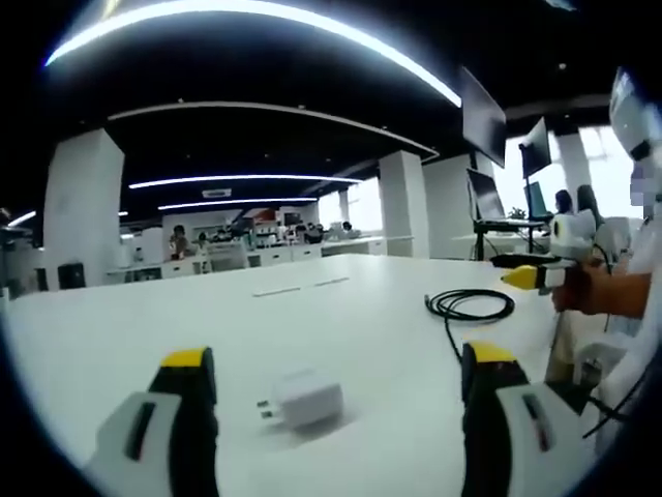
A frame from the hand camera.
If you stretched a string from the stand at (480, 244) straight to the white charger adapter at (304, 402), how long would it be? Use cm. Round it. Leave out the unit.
110

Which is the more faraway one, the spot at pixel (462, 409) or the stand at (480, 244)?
stand at (480, 244)

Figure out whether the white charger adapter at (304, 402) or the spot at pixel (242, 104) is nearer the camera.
white charger adapter at (304, 402)

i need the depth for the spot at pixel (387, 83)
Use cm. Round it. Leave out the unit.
233

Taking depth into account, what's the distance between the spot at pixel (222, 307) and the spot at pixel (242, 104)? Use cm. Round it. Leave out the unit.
288

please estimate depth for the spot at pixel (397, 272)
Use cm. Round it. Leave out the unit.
72

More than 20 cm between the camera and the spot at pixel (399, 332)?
yes

